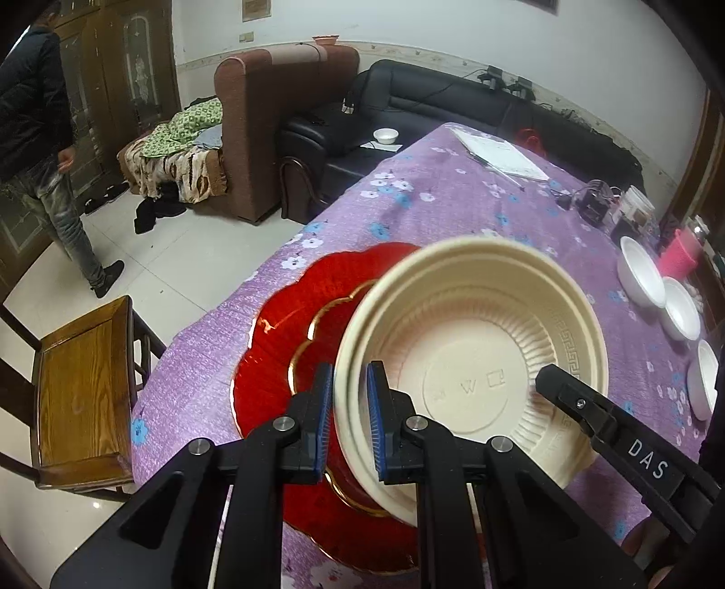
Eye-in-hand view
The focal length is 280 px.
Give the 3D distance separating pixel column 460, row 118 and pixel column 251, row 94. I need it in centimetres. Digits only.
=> 101.7
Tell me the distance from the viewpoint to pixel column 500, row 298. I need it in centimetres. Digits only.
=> 15.2
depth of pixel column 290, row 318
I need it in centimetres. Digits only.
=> 15.7
